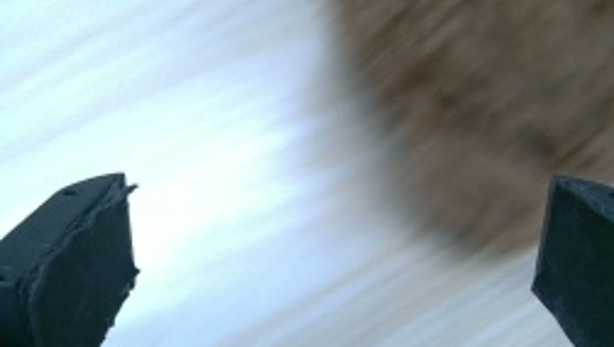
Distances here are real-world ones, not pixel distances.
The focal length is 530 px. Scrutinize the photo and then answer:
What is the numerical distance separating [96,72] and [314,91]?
8.3 cm

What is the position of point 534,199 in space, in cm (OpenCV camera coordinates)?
(7.0, 0.8, 16.7)

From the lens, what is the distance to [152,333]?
0.150m

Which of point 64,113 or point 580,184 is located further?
point 64,113

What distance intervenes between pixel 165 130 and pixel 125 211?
9.3 cm

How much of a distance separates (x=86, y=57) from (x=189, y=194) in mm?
76

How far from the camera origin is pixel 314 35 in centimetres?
21.6

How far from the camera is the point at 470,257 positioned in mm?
168

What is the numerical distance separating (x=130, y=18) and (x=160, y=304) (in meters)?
0.123

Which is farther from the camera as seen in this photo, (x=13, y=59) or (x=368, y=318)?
(x=13, y=59)

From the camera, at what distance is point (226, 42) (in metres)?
0.212

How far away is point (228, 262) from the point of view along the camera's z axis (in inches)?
6.39

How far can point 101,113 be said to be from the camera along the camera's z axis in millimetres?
190

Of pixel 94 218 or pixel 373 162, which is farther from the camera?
pixel 373 162

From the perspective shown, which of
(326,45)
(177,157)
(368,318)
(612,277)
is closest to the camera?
(612,277)

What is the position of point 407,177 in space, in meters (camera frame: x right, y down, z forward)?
(0.034, 0.001, 0.182)

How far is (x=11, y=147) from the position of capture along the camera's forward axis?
0.180 metres

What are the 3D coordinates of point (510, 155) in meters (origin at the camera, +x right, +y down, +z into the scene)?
(0.062, -0.006, 0.166)

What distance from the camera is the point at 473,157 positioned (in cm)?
17.1

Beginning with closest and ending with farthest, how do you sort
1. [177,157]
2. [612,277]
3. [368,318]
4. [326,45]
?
[612,277] < [368,318] < [177,157] < [326,45]

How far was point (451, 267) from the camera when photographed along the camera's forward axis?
0.545 ft

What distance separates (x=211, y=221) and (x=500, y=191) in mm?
92
